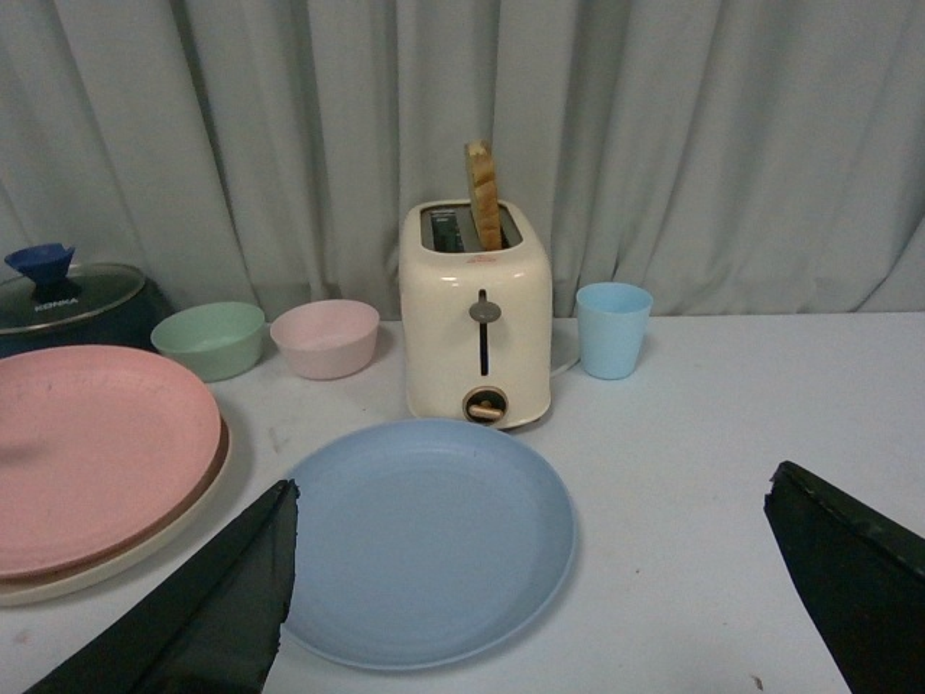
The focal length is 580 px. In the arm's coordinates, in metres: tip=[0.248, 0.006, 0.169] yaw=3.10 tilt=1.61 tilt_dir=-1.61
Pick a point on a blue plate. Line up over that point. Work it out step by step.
Blue plate: pixel (435, 545)
Going straight down, the gripper lands: below the image
Offset right in the image ≈ -0.035 m
Offset up in the image ≈ 0.223 m
Image right, in the arm's axes = (cos(yaw), sin(yaw)) = (cos(3.10), sin(3.10)) = (-0.999, 0.042)
Image up, in the arm's axes = (-sin(yaw), cos(yaw)) = (-0.042, -0.999)
Move = offset right × image right + offset up × image up = -0.035 × (-0.999, 0.042) + 0.223 × (-0.042, -0.999) = (0.026, -0.224) m
Goal = tip + move = (0.248, 0.006) + (0.026, -0.224) = (0.274, -0.218) m
Length of the move = √(0.026² + (-0.224)²) = 0.226 m
Lined up to begin with (within 0.02 m)? 0.226 ≥ 0.02, so no
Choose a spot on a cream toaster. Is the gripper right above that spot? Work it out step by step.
Cream toaster: pixel (477, 304)
Going straight down, the gripper lands: below the image
Offset right in the image ≈ -0.001 m
Offset up in the image ≈ 0.334 m
Image right, in the arm's axes = (cos(yaw), sin(yaw)) = (cos(3.10), sin(3.10)) = (-0.999, 0.042)
Image up, in the arm's axes = (-sin(yaw), cos(yaw)) = (-0.042, -0.999)
Move = offset right × image right + offset up × image up = -0.001 × (-0.999, 0.042) + 0.334 × (-0.042, -0.999) = (-0.013, -0.334) m
Goal = tip + move = (0.248, 0.006) + (-0.013, -0.334) = (0.235, -0.328) m
Length of the move = √((-0.013)² + (-0.334)²) = 0.334 m
Lined up (within 0.02 m)? 0.334 ≥ 0.02, so no
